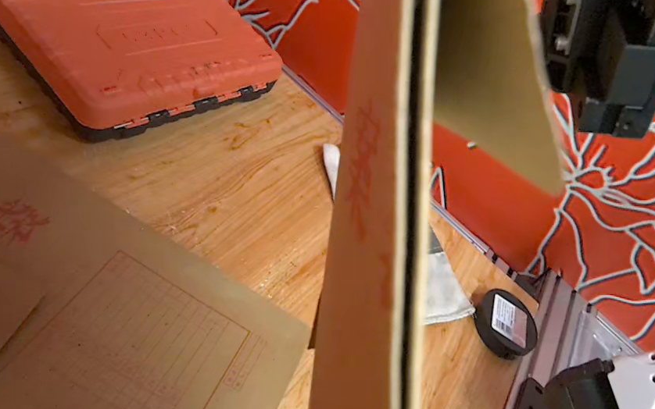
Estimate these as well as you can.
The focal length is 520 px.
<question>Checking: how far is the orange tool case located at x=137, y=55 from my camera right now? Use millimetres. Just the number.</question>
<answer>591</answer>
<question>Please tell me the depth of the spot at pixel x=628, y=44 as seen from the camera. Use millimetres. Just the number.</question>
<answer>175</answer>
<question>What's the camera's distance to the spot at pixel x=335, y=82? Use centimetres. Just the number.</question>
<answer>85.0</answer>
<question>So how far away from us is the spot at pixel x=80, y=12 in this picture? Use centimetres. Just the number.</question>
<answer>59.5</answer>
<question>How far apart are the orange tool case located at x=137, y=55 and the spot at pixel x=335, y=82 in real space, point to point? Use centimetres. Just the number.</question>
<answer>34.1</answer>
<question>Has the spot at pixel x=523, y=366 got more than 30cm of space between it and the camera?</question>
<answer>Yes.</answer>
